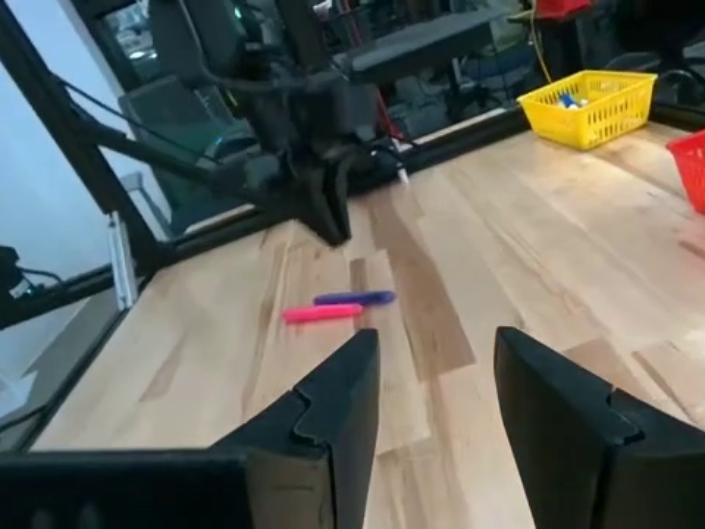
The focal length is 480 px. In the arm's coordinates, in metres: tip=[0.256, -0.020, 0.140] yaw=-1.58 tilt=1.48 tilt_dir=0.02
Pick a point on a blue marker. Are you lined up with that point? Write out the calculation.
Blue marker: at (356, 300)
Spot straight below the gripper: below the image
Gap right in the image ≈ -0.104 m
Gap up in the image ≈ 0.305 m
Image right, in the arm's axes = (cos(yaw), sin(yaw)) = (cos(-1.58), sin(-1.58)) = (-0.009, -1.000)
Image up, in the arm's axes = (-sin(yaw), cos(yaw)) = (1.000, -0.009)
Move = gap right · image right + gap up · image up = -0.104 · (-0.009, -1.000) + 0.305 · (1.000, -0.009) = (0.306, 0.101) m
New position = tip + move = (0.256, -0.020) + (0.306, 0.101) = (0.562, 0.081) m
Distance to move = √(0.306² + 0.101²) = 0.322 m
Lined up (within 0.02 m)? 0.322 ≥ 0.02, so no
